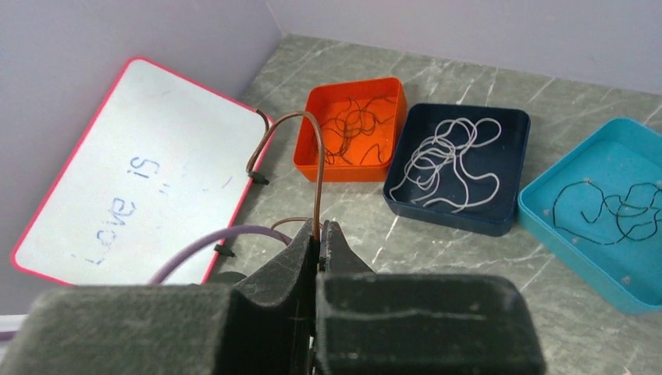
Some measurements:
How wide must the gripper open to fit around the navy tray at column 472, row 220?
7.5 inches.
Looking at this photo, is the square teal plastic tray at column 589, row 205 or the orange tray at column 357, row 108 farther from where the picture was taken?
The orange tray.
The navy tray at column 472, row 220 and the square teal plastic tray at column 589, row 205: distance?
6.4 inches.
